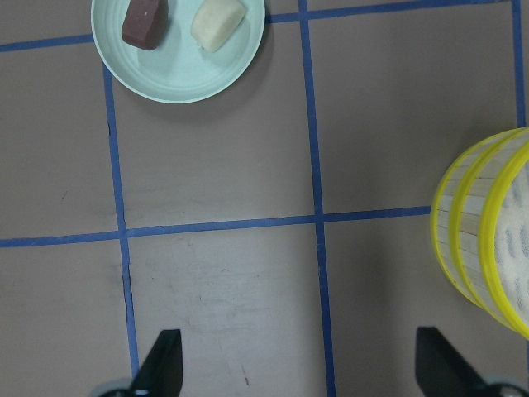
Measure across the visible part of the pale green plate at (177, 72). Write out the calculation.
Real span ≈ 18.0 cm
Edge pixels: (98, 51), (255, 51)
Apparent span = 255 − 98 = 157 px
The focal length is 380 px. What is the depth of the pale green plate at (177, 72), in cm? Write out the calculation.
Distance = focal length × real span / apparent span = 380 × 18.0 / 157 = 43.6 cm
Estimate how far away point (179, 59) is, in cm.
45.4
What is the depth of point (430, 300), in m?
0.456
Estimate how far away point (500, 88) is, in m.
0.442
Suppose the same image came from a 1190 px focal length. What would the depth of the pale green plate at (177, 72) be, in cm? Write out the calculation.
Distance = focal length × real span / apparent span = 1190 × 18.0 / 157 = 136.4 cm
